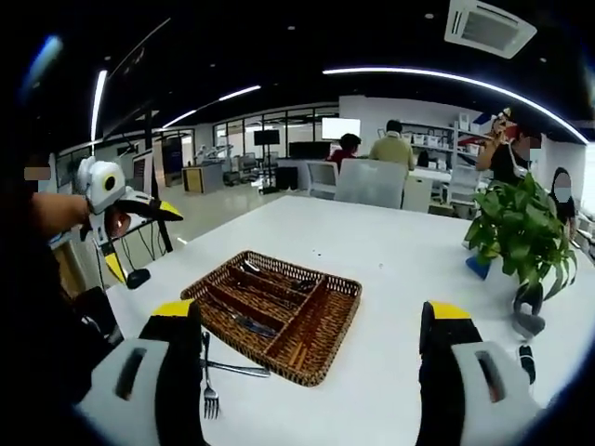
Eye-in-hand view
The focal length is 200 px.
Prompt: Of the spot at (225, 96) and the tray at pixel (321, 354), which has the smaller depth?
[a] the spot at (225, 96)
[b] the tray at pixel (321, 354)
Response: [b]

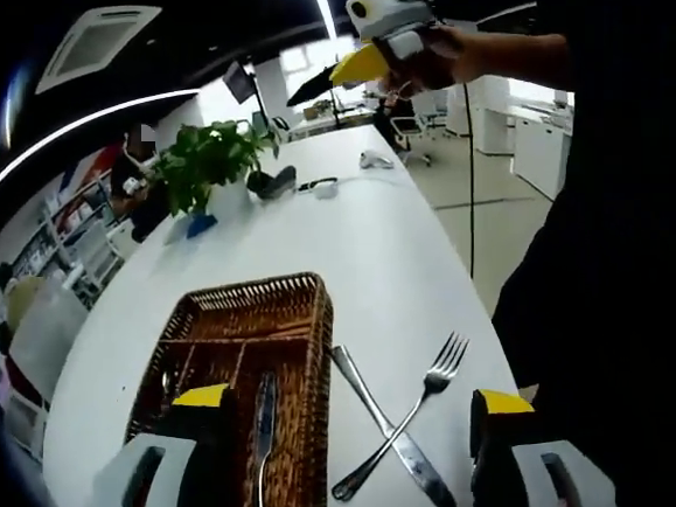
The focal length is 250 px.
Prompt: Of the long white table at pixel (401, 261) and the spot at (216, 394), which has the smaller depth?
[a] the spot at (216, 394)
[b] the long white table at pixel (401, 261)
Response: [a]

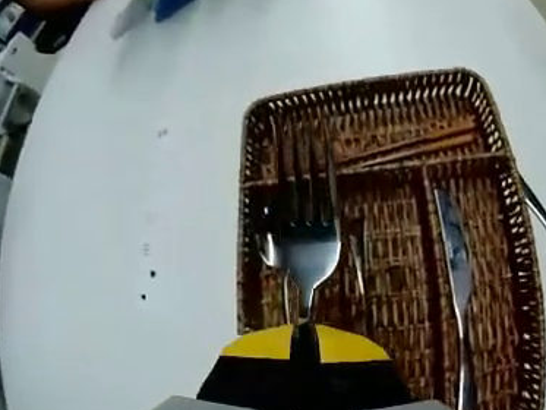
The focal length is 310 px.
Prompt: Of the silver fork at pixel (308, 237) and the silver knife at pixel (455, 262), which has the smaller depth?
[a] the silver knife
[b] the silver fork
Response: [b]

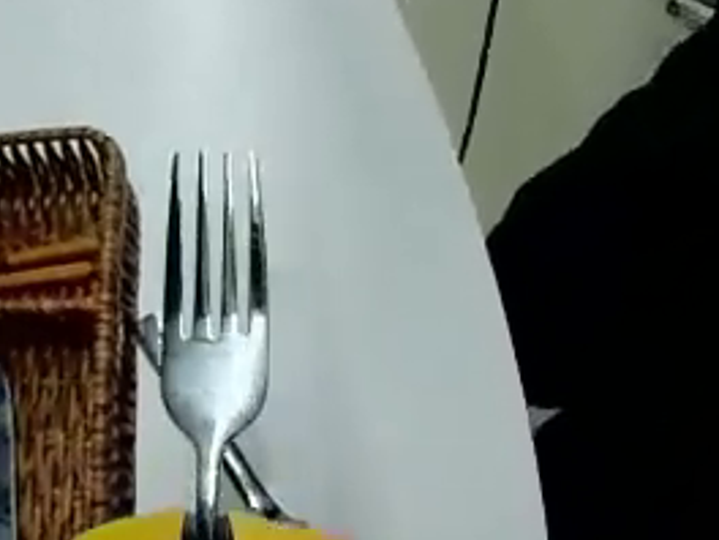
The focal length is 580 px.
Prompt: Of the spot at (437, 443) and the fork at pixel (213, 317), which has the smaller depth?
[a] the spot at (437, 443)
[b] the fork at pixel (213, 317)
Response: [b]

